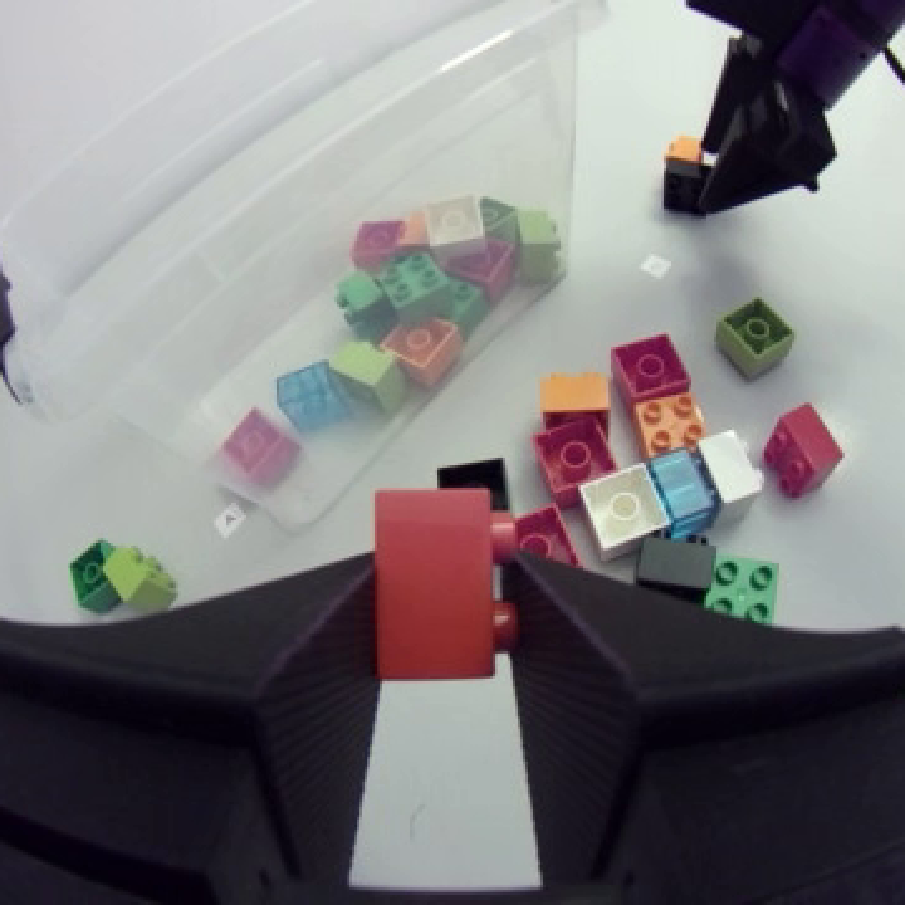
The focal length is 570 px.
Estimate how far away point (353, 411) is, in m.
0.26
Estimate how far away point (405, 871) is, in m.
0.19
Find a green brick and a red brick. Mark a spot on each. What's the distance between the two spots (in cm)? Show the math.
Green brick: pixel (121, 579), depth: about 26.2 cm
Red brick: pixel (433, 584), depth: about 8.7 cm
Gap in the image plane: about 18.4 cm
Depth gap = 26.2 - 8.7 = 17.5 cm
Straight-line distance = sqrt(gap in the image plane^2 + depth gap^2) = sqrt(18.4^2 + 17.5^2) = 25.4 cm
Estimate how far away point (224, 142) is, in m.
0.29
